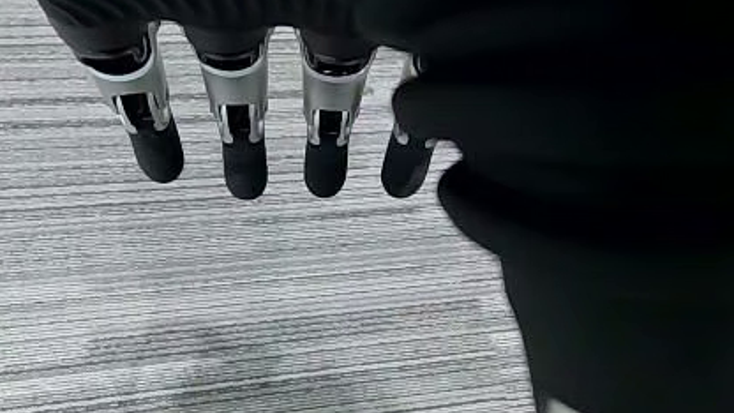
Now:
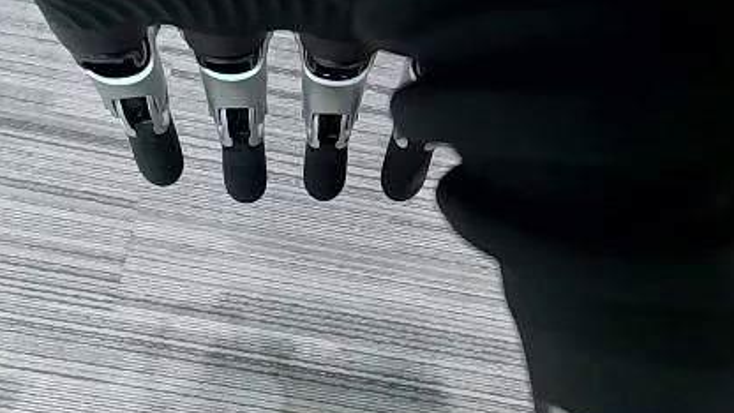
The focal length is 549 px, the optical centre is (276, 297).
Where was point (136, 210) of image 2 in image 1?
out of view
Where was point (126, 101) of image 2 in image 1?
on the gripper
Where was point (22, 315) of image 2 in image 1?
out of view
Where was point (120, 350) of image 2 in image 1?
out of view
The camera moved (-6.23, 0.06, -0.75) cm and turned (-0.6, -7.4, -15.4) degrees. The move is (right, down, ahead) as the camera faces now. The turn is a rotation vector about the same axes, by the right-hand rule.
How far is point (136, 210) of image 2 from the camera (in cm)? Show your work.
In image 1: out of view, so can't triangulate
Estimated depth: about 58.6 cm
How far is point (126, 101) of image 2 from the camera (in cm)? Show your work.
In image 1: it moves with the camera, so can't triangulate
Estimated depth: about 13.8 cm
